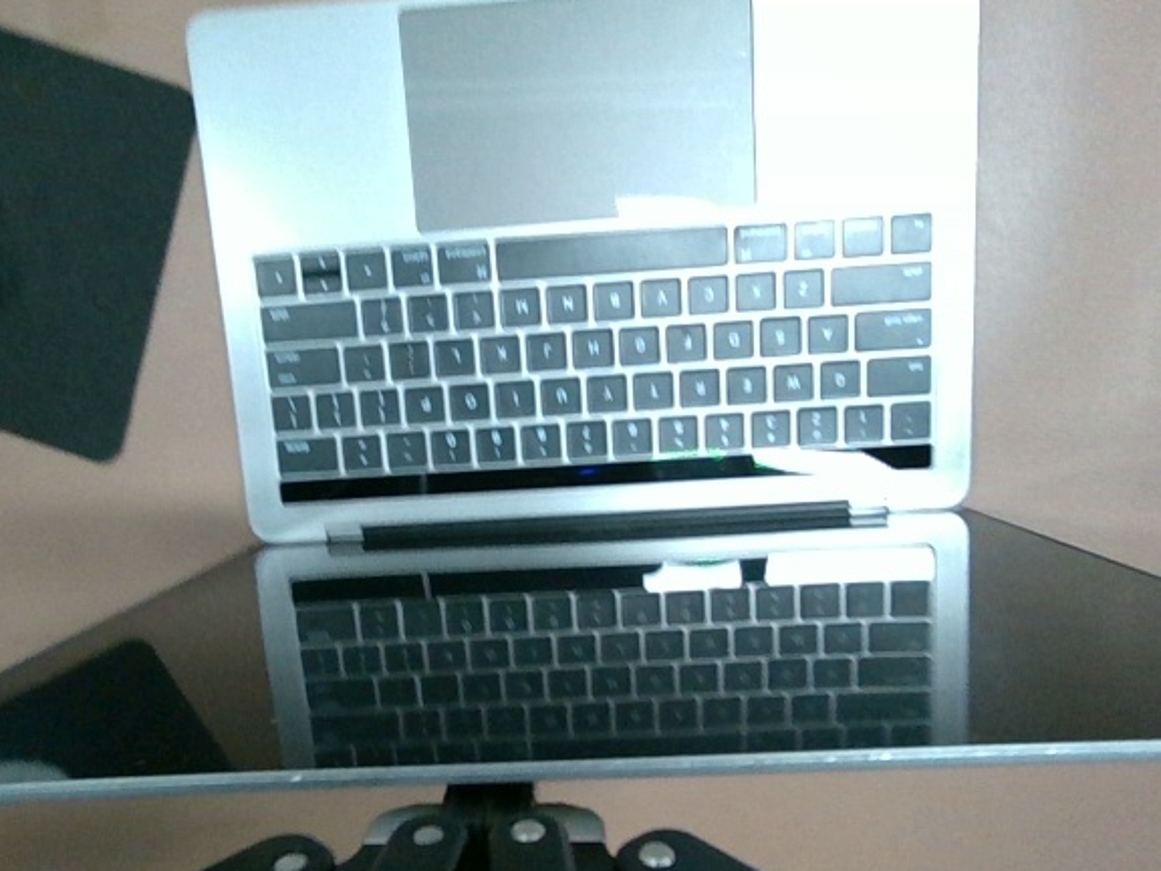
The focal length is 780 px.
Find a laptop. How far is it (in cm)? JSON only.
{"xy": [585, 263], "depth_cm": 31.1}
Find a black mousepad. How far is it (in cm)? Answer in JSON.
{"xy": [65, 146], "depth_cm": 31.9}
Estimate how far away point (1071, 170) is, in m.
0.303
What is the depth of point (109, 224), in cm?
32.3
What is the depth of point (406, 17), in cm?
29.9
